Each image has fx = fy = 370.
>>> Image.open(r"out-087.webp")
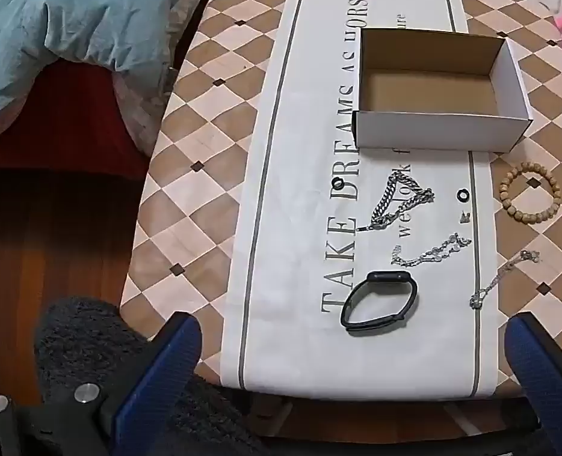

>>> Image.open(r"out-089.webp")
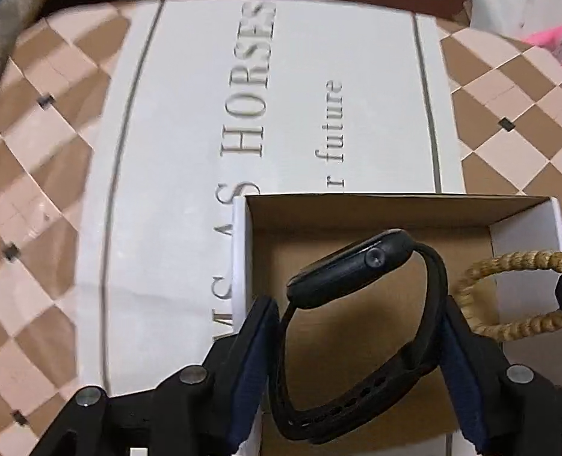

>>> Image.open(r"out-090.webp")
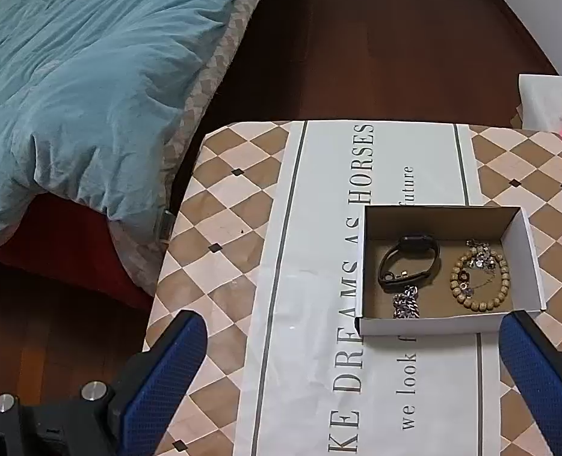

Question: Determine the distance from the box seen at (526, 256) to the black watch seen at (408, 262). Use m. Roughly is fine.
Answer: 0.13

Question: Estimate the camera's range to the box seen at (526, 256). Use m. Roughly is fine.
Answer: 0.32

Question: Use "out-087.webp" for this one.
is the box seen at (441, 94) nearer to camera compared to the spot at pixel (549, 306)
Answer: No

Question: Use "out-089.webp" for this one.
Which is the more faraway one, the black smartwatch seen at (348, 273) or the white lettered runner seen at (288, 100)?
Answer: white lettered runner

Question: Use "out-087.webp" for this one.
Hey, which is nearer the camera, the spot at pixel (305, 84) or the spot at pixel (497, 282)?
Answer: spot at pixel (497, 282)

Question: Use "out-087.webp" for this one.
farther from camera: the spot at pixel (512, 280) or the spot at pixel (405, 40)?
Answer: spot at pixel (405, 40)

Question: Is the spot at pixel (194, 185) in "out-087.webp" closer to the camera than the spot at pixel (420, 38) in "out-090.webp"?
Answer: Yes

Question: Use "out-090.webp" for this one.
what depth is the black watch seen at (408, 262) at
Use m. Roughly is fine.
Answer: 0.40

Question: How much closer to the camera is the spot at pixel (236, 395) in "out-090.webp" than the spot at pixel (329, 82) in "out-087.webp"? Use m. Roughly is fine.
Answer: 0.06

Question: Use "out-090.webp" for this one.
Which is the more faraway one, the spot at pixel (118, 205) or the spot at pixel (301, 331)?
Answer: spot at pixel (118, 205)

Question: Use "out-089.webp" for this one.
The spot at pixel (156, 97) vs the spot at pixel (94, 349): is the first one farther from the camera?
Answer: Yes

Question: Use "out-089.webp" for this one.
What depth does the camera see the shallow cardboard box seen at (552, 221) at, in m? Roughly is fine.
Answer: 0.17

